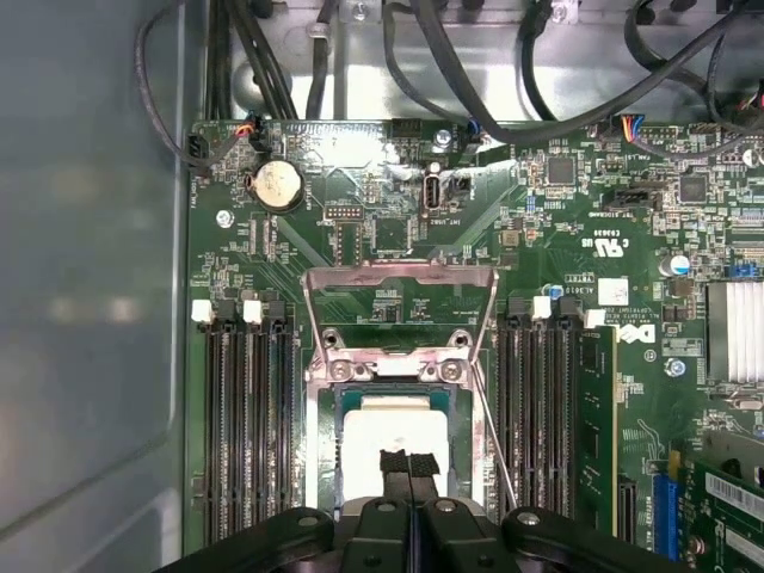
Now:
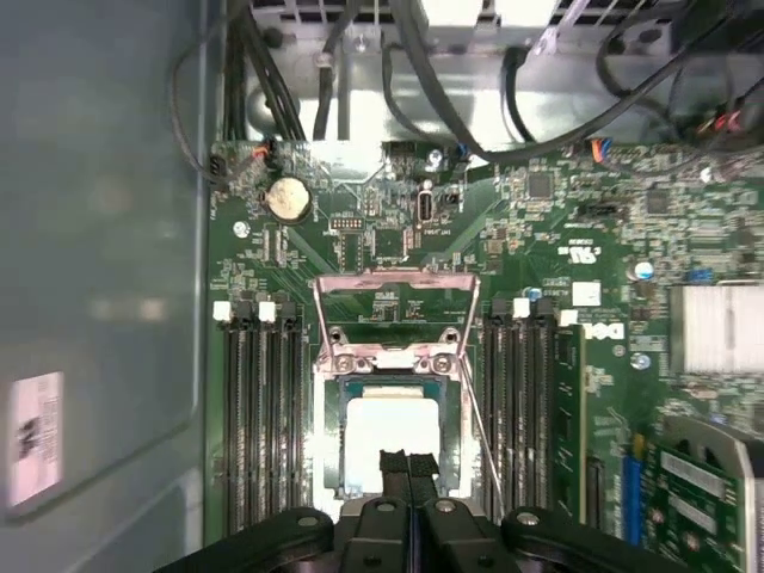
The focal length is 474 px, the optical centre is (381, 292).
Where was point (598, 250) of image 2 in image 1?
[626, 242]
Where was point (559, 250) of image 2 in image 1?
[582, 242]
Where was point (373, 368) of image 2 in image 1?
[373, 375]
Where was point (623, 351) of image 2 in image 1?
[655, 356]
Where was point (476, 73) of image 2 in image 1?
[488, 45]
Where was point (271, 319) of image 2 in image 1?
[257, 320]
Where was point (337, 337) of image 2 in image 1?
[332, 340]
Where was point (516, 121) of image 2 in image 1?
[533, 98]
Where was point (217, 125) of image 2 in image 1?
[199, 104]
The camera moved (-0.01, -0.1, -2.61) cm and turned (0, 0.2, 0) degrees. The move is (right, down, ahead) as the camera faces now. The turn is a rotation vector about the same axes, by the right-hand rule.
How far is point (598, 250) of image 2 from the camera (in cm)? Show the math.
Match in image 1: (626, 242)
Lens distortion: small
With the camera's turn undone = (626, 242) rotated by (0, -0.2, 0) degrees = (624, 242)
Parallax in x = 624 − 598 = 26 px
Pixels from centre = 624 − 381 = 243 px
Depth = (focal length × move right − pixels from centre × move ahead) / parallax = (474 × (-0.01) − 243 × (-2.61)) / 26 = (-4.74 − (-634.23)) / 26 = 629.49 / 26 = 24.2 cm
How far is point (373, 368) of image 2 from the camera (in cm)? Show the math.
Match in image 1: (373, 375)
Lens distortion: small
With the camera's turn undone = (373, 375) rotated by (0, -0.2, 0) degrees = (371, 375)
Parallax in y = 375 − 368 = 7 px, too small to triangulate
Depth ≈ 22.8 cm
